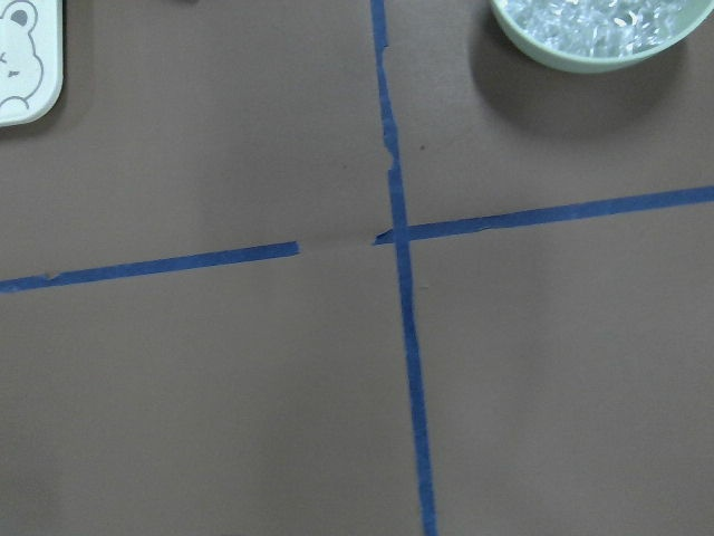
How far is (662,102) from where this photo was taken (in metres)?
0.33

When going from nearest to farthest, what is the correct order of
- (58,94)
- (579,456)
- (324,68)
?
1. (579,456)
2. (324,68)
3. (58,94)

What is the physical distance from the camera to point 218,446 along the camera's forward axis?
0.36 meters

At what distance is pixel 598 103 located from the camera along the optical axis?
13.36 inches

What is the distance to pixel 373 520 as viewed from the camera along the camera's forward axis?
343 millimetres

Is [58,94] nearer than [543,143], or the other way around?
[543,143]

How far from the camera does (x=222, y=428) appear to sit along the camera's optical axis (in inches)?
14.23

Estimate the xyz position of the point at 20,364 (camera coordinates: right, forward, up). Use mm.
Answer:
(-254, 387, -74)

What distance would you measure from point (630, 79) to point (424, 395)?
9.77 inches

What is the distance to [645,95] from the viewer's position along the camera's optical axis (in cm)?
33.5

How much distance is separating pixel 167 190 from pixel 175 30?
12.1 cm

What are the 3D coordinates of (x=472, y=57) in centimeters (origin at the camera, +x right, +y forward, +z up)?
(7.8, 35.3, 14.3)

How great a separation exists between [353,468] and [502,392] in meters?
0.11

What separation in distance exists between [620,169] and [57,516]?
1.518 ft

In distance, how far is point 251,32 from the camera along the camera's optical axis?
1.239 ft

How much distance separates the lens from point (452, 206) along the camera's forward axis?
13.73 inches

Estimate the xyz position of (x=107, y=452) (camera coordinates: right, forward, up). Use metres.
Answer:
(-0.181, 0.372, -0.135)

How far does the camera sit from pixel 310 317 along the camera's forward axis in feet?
1.17

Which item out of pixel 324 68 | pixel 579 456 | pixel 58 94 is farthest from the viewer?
pixel 58 94

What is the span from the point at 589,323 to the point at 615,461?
0.09 meters

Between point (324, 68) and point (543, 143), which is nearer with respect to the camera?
point (543, 143)

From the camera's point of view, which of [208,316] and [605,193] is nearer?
[605,193]

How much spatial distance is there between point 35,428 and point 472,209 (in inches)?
14.00
